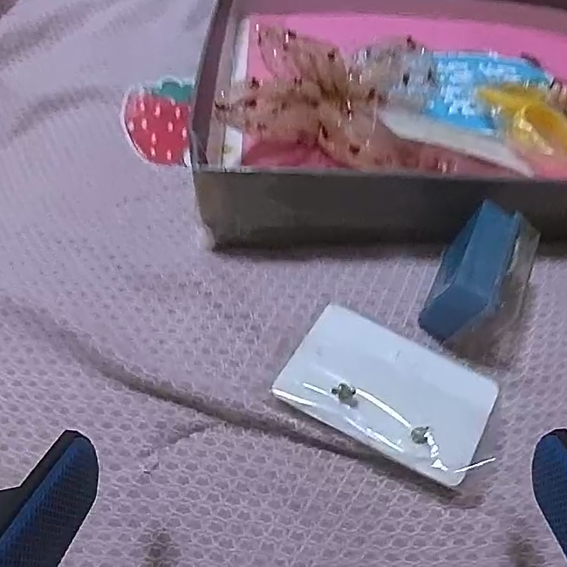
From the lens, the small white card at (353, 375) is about 16.5 cm away.
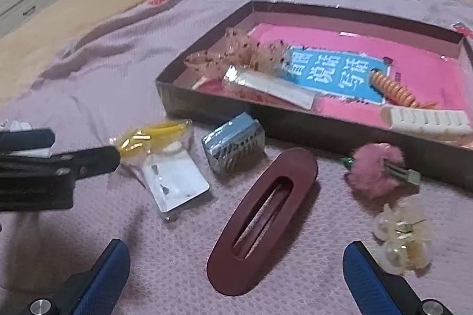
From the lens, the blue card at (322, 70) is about 30.1 cm away.
